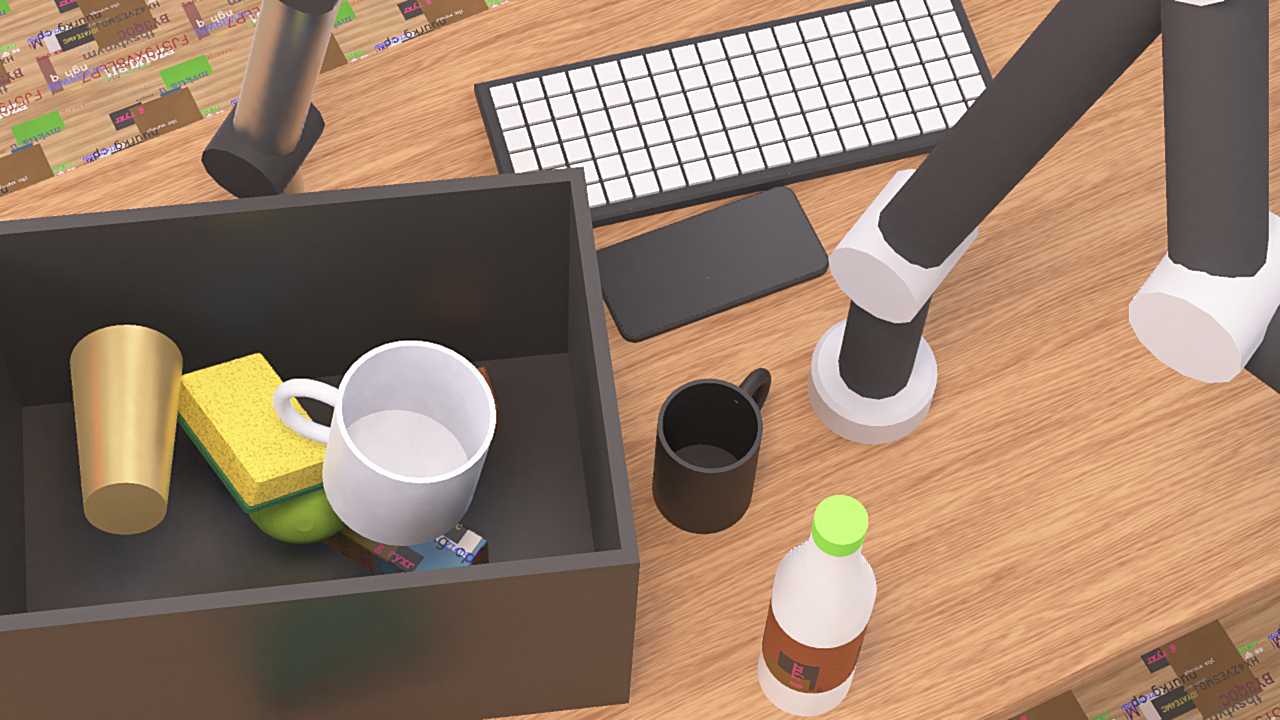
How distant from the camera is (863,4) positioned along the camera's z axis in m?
1.871

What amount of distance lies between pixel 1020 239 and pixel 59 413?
663 millimetres

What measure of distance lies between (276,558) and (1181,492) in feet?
1.946

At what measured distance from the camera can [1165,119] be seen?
4.068 ft

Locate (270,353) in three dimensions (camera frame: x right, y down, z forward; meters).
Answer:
(-0.240, -0.004, 1.689)

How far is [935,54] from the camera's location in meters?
1.848

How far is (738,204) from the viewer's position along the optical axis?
5.887 feet

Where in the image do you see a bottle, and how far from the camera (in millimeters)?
[818, 613], 1496 millimeters

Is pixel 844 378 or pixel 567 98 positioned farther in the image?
pixel 567 98

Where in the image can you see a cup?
[125, 424]

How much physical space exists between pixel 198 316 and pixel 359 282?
0.105 metres

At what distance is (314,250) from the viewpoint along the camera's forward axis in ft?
5.192

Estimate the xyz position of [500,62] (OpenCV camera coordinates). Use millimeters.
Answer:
(-100, -212, 1854)

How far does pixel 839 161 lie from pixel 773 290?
0.111 m

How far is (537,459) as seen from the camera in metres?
1.703

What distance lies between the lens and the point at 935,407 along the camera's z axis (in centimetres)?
173.4

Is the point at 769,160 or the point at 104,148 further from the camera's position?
the point at 104,148

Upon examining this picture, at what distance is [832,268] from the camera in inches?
61.86
